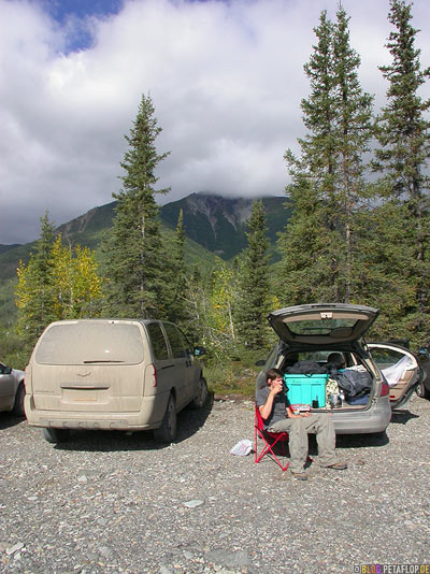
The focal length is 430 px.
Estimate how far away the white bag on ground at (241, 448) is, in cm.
610.9
